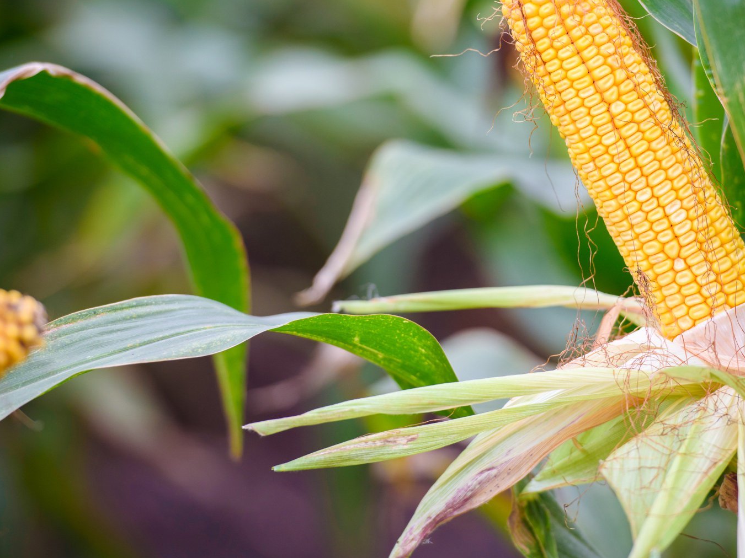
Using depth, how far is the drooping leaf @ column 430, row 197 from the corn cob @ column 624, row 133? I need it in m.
0.281

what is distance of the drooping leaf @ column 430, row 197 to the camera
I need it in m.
0.619

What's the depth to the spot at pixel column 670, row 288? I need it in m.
0.362

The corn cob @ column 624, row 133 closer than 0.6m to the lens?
Yes

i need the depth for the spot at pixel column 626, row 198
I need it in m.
0.357

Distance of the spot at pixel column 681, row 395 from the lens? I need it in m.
0.355

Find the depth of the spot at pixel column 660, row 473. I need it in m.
0.337

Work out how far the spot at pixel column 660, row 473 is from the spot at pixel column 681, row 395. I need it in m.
0.032

